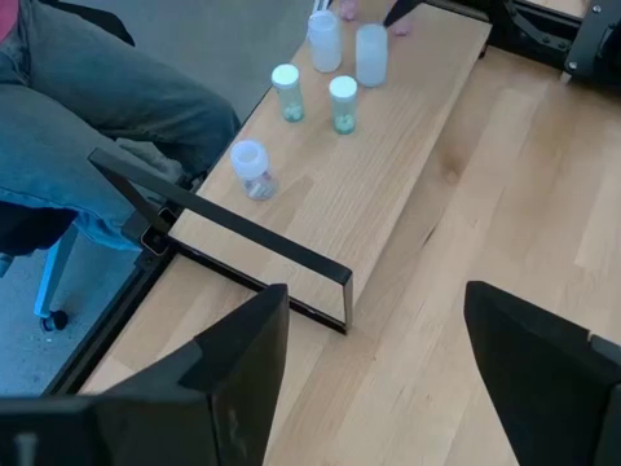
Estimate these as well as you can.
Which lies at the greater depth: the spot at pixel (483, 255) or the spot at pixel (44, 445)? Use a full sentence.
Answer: Of the two, the spot at pixel (483, 255) and the spot at pixel (44, 445), the farther is the spot at pixel (483, 255).
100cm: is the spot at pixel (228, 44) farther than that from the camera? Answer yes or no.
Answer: yes
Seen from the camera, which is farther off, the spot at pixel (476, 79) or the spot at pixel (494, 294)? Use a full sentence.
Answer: When the spot at pixel (476, 79) and the spot at pixel (494, 294) are compared by camera distance, the farther is the spot at pixel (476, 79).
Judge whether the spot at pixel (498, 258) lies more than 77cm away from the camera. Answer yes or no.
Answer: no
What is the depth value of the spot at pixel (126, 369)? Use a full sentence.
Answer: Along the camera's viewing axis, the spot at pixel (126, 369) is 42.1cm out.
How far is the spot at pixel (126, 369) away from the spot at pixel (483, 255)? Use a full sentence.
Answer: The spot at pixel (483, 255) lies at a distance from the spot at pixel (126, 369) of about 37.7cm.
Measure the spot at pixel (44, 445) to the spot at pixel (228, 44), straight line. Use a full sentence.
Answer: A straight line from the spot at pixel (44, 445) to the spot at pixel (228, 44) would be 189.6cm long.
